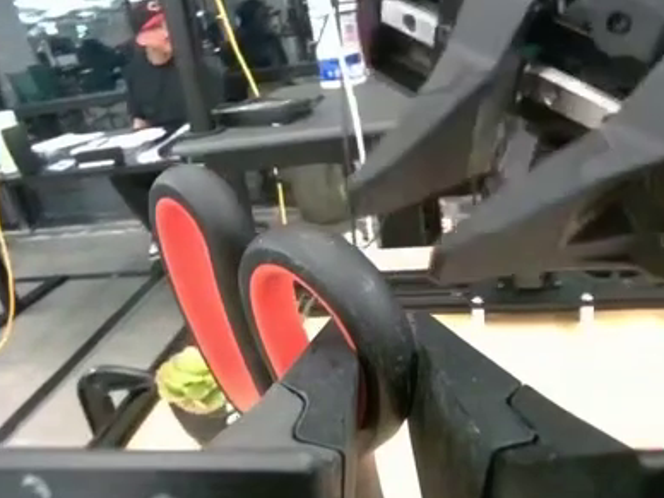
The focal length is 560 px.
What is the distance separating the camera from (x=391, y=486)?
0.40 m

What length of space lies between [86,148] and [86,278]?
41.50 inches

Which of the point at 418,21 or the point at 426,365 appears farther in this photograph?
the point at 418,21

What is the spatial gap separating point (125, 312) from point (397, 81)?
2487mm

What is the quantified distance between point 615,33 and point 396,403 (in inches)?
4.96

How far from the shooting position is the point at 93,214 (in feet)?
11.77

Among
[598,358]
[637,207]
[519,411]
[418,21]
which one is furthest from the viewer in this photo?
[598,358]

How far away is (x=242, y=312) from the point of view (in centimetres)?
11.1

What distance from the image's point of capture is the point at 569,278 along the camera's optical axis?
0.58 metres

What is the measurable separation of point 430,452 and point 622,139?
86mm

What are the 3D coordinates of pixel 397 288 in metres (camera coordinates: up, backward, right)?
(-0.045, -0.640, 0.076)

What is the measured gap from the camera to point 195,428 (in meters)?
0.44

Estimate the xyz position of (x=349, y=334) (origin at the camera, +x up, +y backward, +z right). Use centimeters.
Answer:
(-1.3, -8.5, 0.3)

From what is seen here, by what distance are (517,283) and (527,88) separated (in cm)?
44.5

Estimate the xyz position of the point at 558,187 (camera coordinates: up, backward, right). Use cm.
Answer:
(1.3, -12.0, 4.9)

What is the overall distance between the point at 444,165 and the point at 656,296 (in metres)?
0.50

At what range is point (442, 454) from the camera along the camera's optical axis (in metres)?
0.08

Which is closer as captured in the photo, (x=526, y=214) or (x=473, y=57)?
(x=526, y=214)

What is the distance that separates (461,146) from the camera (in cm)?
15.1

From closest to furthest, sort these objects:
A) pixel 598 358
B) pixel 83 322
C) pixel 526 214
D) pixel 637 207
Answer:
pixel 526 214 → pixel 637 207 → pixel 598 358 → pixel 83 322

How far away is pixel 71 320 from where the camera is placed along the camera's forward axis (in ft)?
8.19

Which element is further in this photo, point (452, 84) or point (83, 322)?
point (83, 322)

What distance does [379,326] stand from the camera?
0.272 ft
